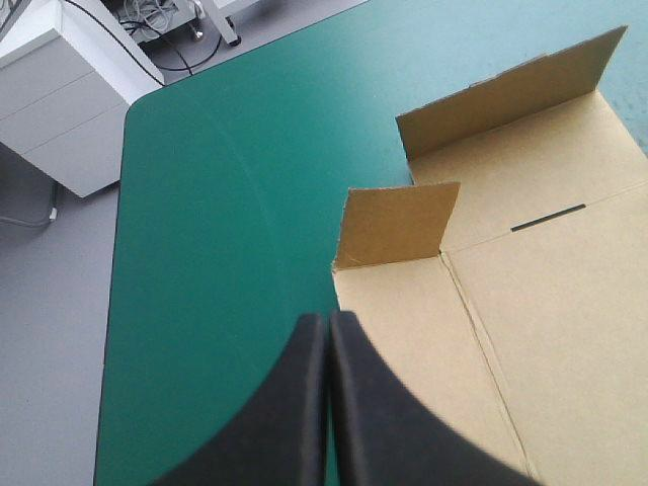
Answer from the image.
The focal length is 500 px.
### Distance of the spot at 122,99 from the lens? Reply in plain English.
I'd say 158.1 centimeters.

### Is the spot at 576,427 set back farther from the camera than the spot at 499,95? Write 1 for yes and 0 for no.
0

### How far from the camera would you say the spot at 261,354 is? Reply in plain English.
The camera is 45.0 centimeters from the spot at 261,354.

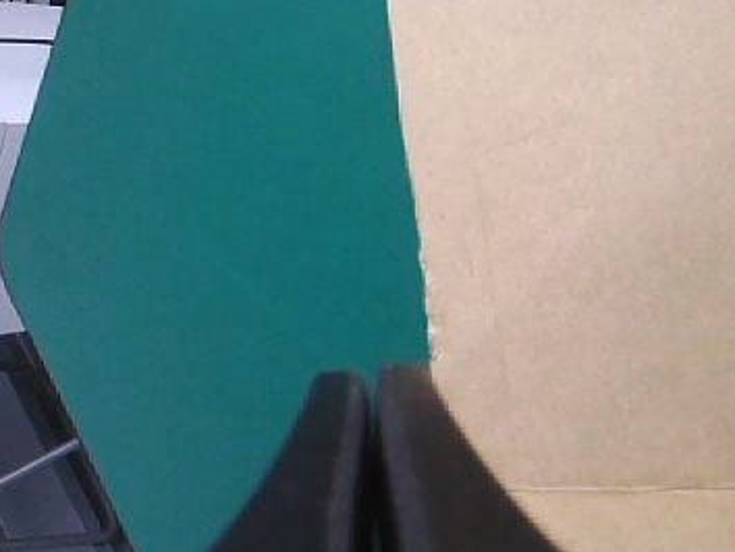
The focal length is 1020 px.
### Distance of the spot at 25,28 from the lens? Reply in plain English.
I'd say 174.3 centimeters.

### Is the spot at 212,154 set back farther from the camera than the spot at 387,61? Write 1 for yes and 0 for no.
1

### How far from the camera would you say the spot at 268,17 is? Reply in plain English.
The camera is 40.8 centimeters from the spot at 268,17.

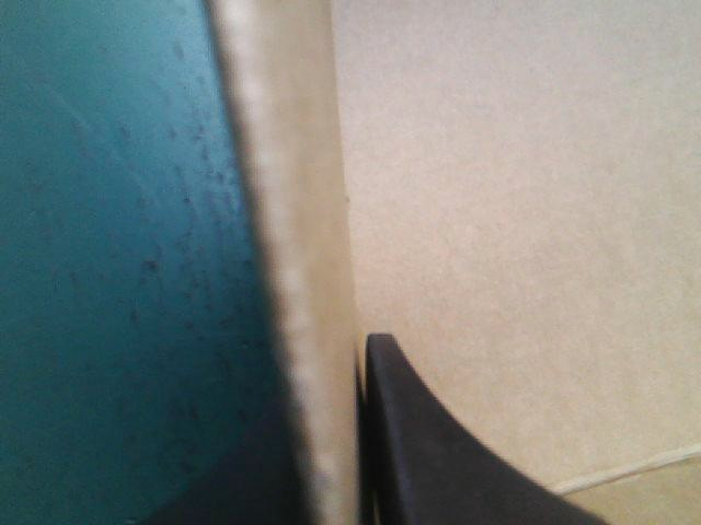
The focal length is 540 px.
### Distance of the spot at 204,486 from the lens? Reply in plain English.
I'd say 6.7 centimeters.

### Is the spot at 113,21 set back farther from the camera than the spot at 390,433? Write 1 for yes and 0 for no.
1

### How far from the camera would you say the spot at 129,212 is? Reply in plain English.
The camera is 20.8 centimeters from the spot at 129,212.

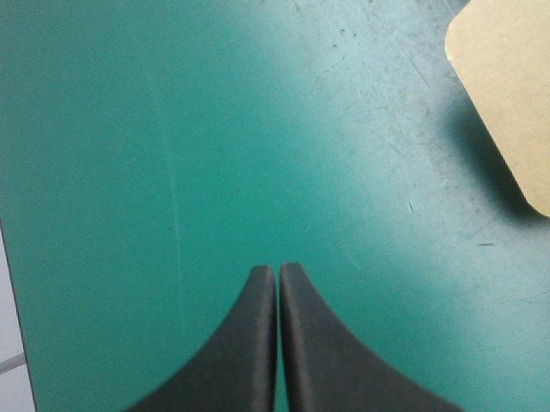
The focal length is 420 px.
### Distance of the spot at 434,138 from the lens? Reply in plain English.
I'd say 29.8 centimeters.

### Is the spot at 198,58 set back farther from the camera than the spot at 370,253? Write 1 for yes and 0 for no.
1

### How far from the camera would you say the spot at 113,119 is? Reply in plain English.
The camera is 39.8 centimeters from the spot at 113,119.

